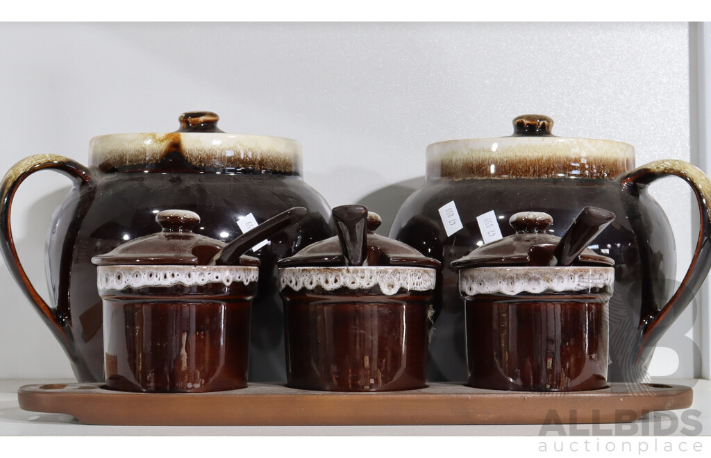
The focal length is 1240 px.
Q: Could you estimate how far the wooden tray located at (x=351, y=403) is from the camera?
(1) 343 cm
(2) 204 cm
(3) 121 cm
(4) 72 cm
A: (4)
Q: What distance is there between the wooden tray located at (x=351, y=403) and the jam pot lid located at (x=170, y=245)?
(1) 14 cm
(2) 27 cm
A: (1)
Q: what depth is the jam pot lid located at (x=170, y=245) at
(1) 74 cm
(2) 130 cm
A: (1)
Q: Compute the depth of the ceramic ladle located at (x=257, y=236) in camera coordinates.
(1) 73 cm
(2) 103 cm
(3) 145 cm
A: (1)
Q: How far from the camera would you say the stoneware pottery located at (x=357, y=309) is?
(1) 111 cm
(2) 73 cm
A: (2)
